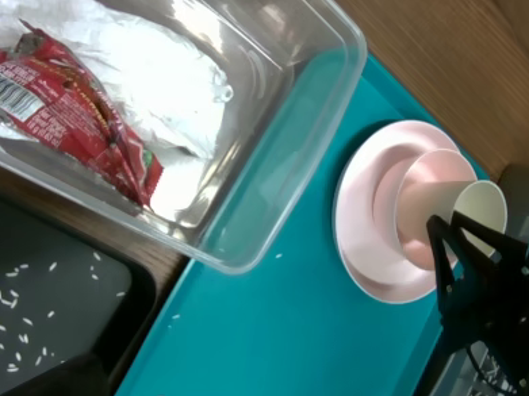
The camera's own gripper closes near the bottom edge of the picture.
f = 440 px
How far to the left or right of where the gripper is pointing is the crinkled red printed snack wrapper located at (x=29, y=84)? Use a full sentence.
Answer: The off-center distance of the crinkled red printed snack wrapper located at (x=29, y=84) from the gripper centerline is 16.0 centimeters to the left.
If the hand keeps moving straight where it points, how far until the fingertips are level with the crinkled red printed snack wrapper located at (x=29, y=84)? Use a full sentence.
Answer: The approach-axis offset between the TCP and the crinkled red printed snack wrapper located at (x=29, y=84) is 17.9 centimeters.
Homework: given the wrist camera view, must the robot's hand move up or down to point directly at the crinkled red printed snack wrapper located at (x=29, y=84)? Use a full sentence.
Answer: In the wrist camera image, pointing straight at the crinkled red printed snack wrapper located at (x=29, y=84) requires the gripper to move up.
